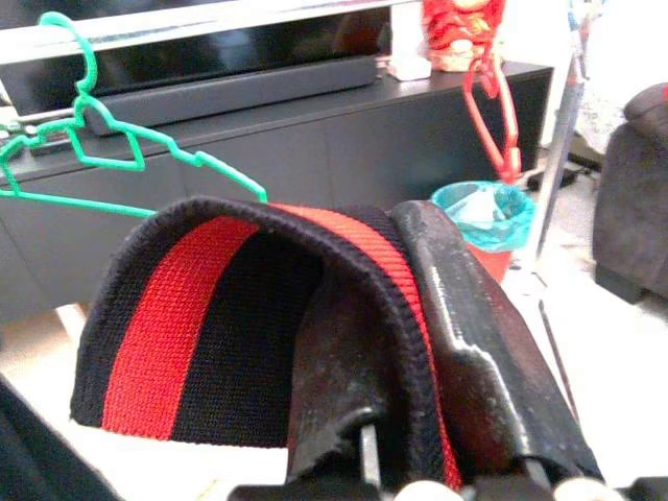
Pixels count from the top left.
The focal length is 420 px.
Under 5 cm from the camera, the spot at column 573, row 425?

no

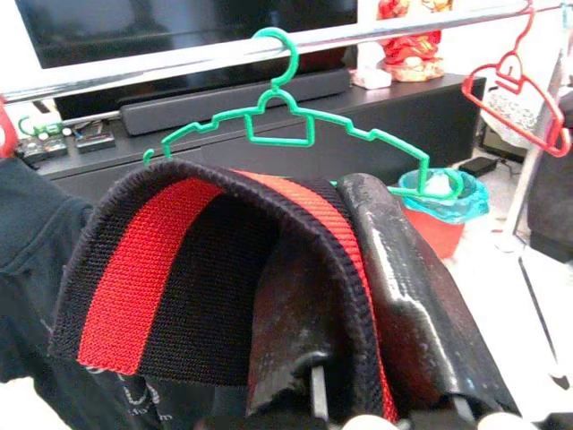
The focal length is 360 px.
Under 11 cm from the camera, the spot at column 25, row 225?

no

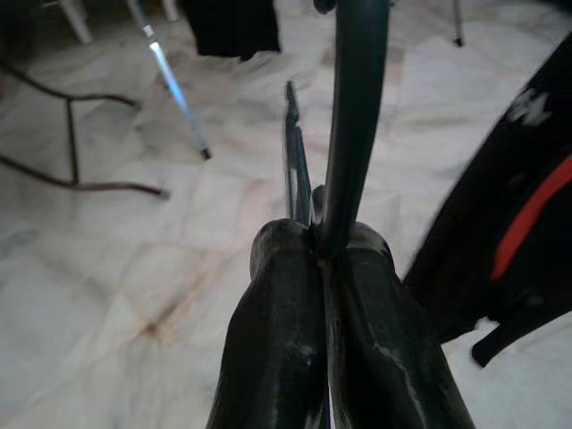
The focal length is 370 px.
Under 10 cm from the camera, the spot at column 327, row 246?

yes

